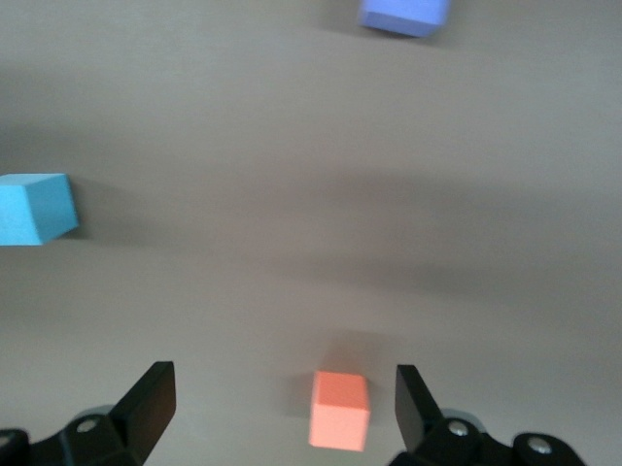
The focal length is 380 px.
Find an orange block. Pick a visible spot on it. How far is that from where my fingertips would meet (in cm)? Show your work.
Where the fingertips would meet: at (288, 371), depth ≈ 16.4 cm
Orange block: at (340, 410), depth ≈ 42.7 cm
Ahead = object depth - fingertip depth = 42.7 - 16.4 = 26.3 cm
Right of the fingertips ≈ 4.2 cm
Down from the fingertips ≈ 14.1 cm
Distance = √(ahead² + right² + down²) = √(26.3² + 4.2² + 14.1²) = 30.1 cm
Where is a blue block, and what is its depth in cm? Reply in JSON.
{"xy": [36, 208], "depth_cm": 36.0}
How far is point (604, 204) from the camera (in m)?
0.397
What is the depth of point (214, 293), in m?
0.443
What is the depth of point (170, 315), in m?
0.454
